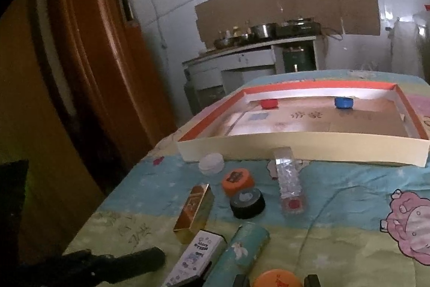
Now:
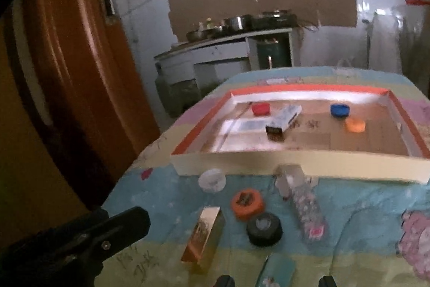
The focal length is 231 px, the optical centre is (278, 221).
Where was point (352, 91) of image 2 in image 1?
[360, 87]
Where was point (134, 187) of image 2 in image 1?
[144, 172]
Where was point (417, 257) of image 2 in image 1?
[404, 235]
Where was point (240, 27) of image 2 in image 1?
[265, 35]
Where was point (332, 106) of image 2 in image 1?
[336, 99]
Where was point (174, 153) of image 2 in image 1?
[181, 139]
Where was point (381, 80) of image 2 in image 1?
[394, 79]
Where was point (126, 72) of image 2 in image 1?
[145, 70]
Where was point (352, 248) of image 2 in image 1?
[331, 222]
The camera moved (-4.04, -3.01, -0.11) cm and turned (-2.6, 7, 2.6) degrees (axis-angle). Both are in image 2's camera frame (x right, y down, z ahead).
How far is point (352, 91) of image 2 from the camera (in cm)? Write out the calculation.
Match in image 1: (360, 87)
Lens distortion: too large to triangulate
Depth ≈ 34.5 cm
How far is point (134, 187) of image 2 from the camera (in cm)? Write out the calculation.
Match in image 1: (144, 172)
Lens distortion: too large to triangulate
Depth ≈ 27.1 cm
